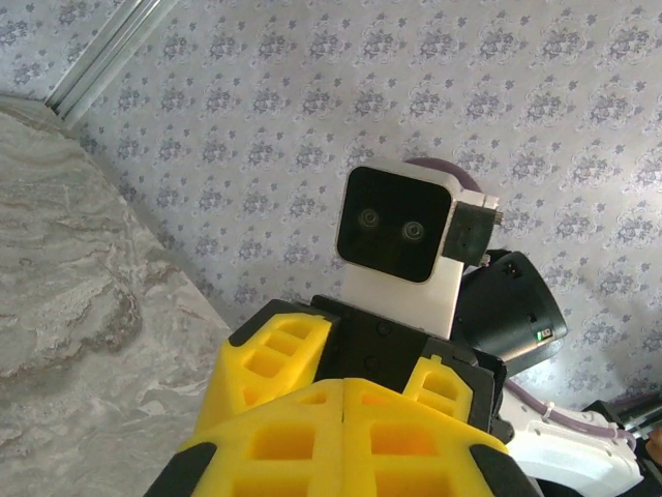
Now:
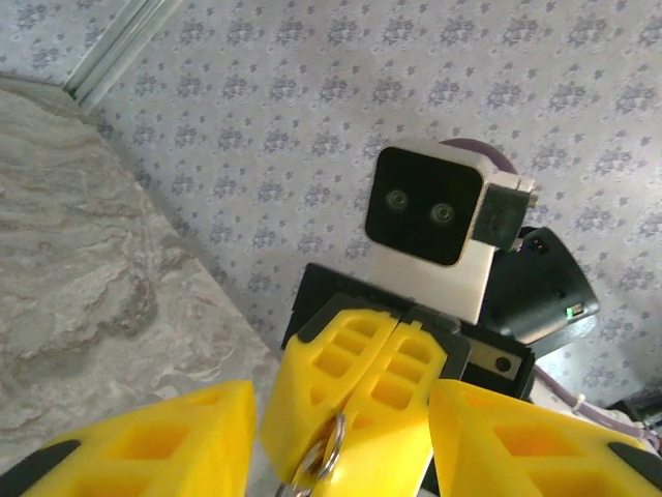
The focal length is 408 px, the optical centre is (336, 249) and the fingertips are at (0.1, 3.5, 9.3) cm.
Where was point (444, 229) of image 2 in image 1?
[415, 246]
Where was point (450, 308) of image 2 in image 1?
[423, 324]
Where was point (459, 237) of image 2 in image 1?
[430, 254]
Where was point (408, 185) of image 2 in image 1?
[378, 204]
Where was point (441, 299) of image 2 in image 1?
[414, 316]
